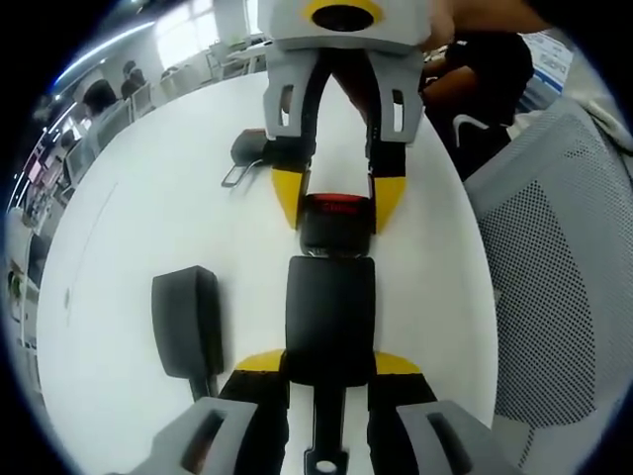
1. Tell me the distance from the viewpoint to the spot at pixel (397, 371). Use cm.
Estimated at 8.0 centimetres.
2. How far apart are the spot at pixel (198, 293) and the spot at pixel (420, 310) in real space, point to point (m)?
~0.149 metres
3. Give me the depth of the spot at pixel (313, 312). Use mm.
Roughly 103 millimetres.
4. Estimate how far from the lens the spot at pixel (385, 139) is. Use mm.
Somewhere near 111 millimetres.
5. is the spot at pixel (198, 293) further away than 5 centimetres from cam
yes
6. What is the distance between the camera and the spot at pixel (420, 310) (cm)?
It's roughly 13.3 centimetres from the lens.
